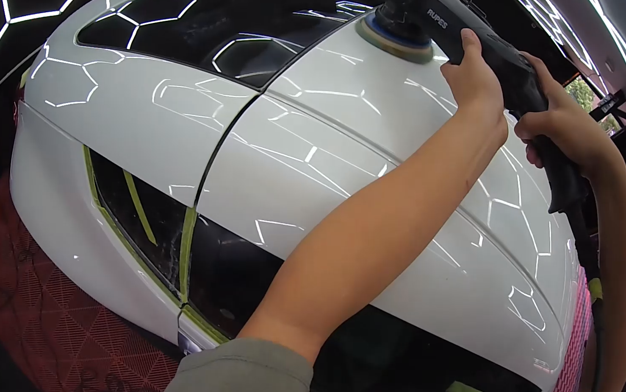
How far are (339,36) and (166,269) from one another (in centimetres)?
71.4

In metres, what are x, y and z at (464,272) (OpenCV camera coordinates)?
(0.185, 0.086, 0.266)

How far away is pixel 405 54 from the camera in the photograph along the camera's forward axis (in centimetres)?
34.3

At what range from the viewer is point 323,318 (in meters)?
0.155

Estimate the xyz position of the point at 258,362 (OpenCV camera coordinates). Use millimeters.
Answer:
(-31, 96, 127)

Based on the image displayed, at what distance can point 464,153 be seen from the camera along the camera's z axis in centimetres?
16.7

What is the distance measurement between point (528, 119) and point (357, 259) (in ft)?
0.677

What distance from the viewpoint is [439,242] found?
27.7 cm

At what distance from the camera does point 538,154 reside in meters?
0.181

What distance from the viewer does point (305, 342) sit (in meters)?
0.147

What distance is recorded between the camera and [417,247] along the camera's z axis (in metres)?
0.179

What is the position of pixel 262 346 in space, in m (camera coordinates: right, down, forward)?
(-0.030, 0.089, 0.135)

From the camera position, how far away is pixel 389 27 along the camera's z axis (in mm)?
323

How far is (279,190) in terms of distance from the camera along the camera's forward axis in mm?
355
